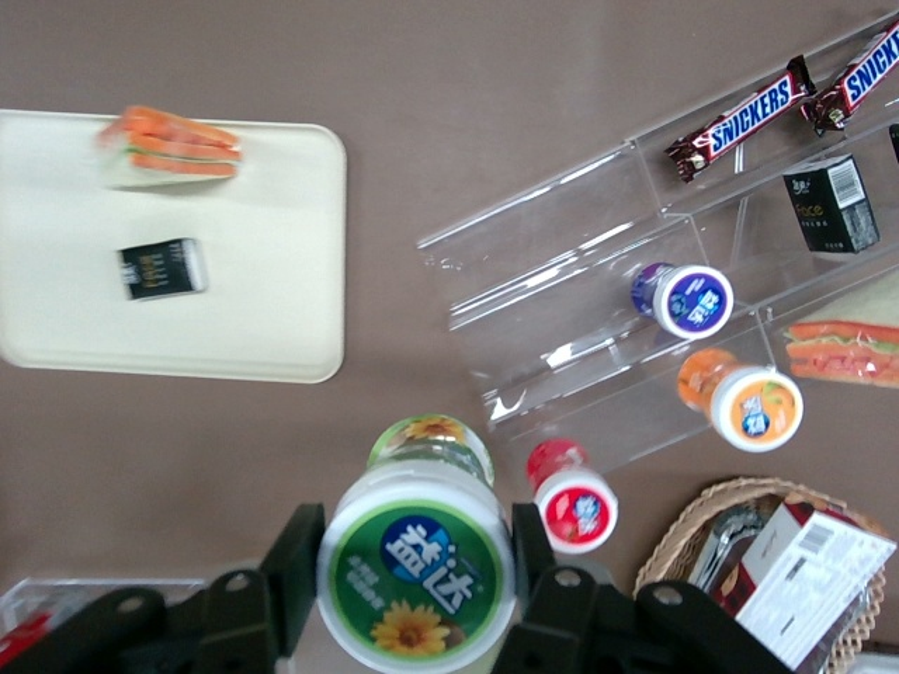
Prompt: Should I tell a person facing the camera to turn to their right from the black packet near (825, 188) to find the sandwich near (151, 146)?
1: no
2: yes
Response: 2

Prompt: A bar sliding in from the right side of the image would reach which one last, the sandwich or the black packet near (825, 188)?
1: the black packet
2: the sandwich
Response: 2

Prompt: Suppose the tray near (270, 225) gets nudged to the right in the picture; would it end up more centred?
1: yes
2: no
Response: 1

Prompt: Was the camera aimed too far left to have the tray near (270, 225) centred?
1: no
2: yes
Response: 1

